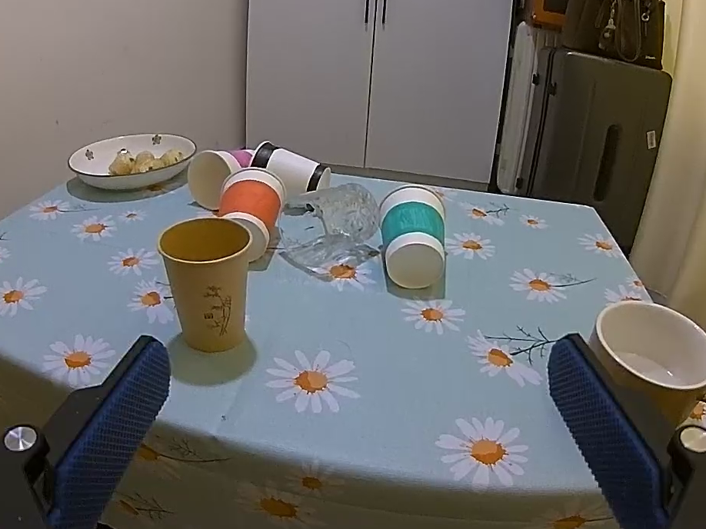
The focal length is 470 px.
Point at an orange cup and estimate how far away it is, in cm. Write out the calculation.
Pixel: (252, 198)
Endpoints: (220, 201), (275, 221)
Size in pixels = sqrt((275 - 220)**2 + (221 - 201)**2) = 59 px
Real size ~ 6.2 cm
Distance from the camera = focal length * real size / size in pixels = 470 * 6.2 / 59 = 49.4 cm
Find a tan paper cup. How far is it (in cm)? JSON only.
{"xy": [214, 320], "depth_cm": 33.1}
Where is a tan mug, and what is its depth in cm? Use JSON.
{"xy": [650, 347], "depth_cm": 30.0}
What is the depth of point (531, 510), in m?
0.241
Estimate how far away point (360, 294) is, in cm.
43.7
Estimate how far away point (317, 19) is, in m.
1.705
